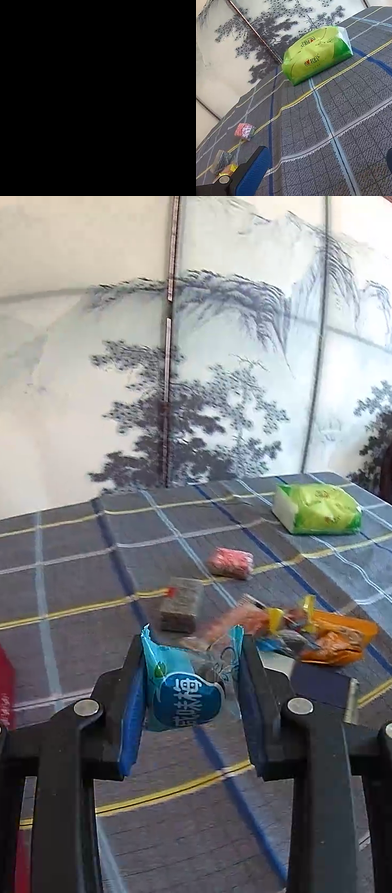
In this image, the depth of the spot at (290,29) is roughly 61.2 centimetres.
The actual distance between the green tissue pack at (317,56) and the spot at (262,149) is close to 20.4 centimetres.
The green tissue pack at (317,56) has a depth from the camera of 26.3 centimetres.
